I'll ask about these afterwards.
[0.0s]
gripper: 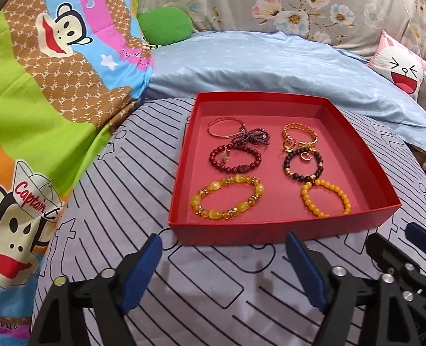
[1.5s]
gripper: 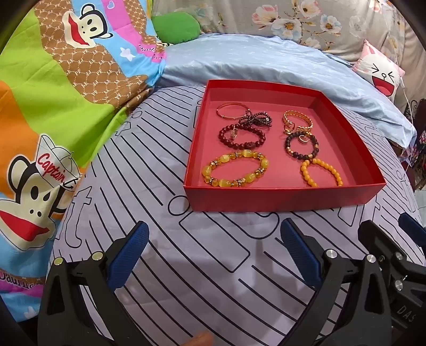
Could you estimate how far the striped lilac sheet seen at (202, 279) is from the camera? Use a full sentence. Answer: The striped lilac sheet seen at (202, 279) appears at a camera distance of 13 centimeters.
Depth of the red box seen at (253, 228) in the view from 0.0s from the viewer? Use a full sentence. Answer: The red box seen at (253, 228) in the view from 0.0s appears at a camera distance of 14 centimeters.
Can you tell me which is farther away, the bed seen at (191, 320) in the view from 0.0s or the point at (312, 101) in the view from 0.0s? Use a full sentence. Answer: In terms of distance to the camera, between the bed seen at (191, 320) in the view from 0.0s and the point at (312, 101) in the view from 0.0s the larger belongs to the point at (312, 101) in the view from 0.0s.
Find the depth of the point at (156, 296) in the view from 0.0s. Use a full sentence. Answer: The point at (156, 296) in the view from 0.0s has a depth from the camera of 14 centimeters.
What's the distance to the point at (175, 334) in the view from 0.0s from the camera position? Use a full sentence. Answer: The point at (175, 334) in the view from 0.0s lies at roughly 12 centimeters from the camera.
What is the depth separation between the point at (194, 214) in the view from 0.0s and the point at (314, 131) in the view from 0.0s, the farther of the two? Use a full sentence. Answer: Measured from the camera, the point at (314, 131) in the view from 0.0s sits behind the point at (194, 214) in the view from 0.0s by 9 centimeters.
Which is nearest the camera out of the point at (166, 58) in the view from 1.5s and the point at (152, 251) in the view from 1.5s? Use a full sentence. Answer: Between the point at (166, 58) in the view from 1.5s and the point at (152, 251) in the view from 1.5s, the one more in the foreground is the point at (152, 251) in the view from 1.5s.
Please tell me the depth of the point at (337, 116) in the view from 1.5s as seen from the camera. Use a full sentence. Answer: The estimated depth of the point at (337, 116) in the view from 1.5s from the camera is 22 centimeters.
